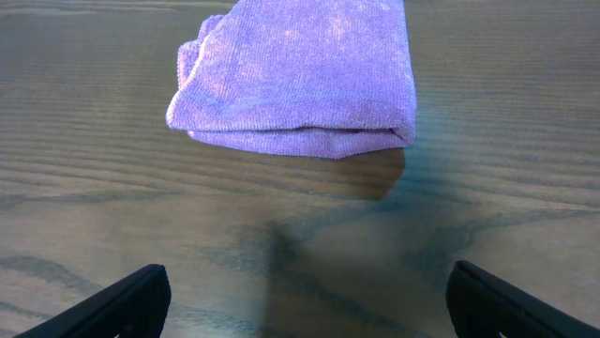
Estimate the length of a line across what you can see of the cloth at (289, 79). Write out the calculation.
Physical size ≈ 15.2 cm
Endpoints: (178, 79), (412, 79)
Size in the image = 412 - 178 = 234 px
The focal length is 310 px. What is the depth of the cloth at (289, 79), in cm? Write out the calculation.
Distance from the camera = focal length · physical size / size in the image = 310 · 15.2 / 234 = 20.1 cm
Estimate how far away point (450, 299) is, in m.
0.09
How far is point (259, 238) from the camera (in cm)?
18.3
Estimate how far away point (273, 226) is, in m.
0.18
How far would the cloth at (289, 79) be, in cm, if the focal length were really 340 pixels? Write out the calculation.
Distance from the camera = focal length · physical size / size in the image = 340 · 15.2 / 234 = 22.1 cm
